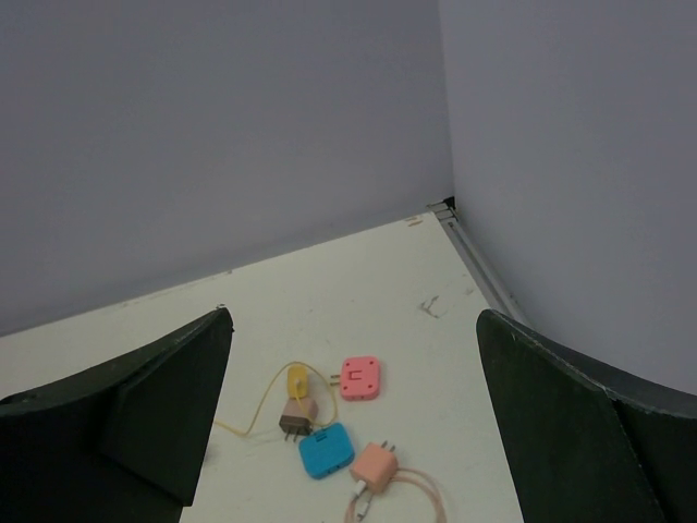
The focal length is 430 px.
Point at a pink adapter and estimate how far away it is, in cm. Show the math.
Position in the image: (362, 378)
Edge pixels: (340, 378), (379, 378)
Size in pixels = 379 − 340 = 39 px
Real size ≈ 5.7 cm
Depth = focal length × real size / size in pixels = 430 × 5.7 / 39 = 62.8 cm
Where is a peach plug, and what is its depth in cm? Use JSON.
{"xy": [378, 469], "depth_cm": 49.6}
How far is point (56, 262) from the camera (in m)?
0.861
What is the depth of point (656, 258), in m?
0.379
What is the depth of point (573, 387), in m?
0.084
